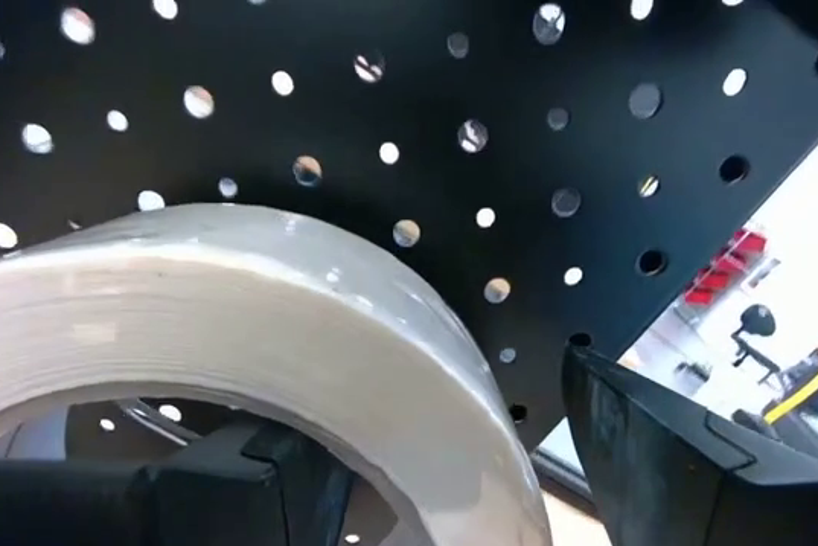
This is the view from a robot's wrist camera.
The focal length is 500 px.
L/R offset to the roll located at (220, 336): left by 0.036 m
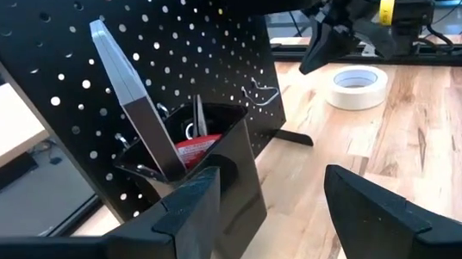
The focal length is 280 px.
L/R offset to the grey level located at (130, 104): left by 0.078 m
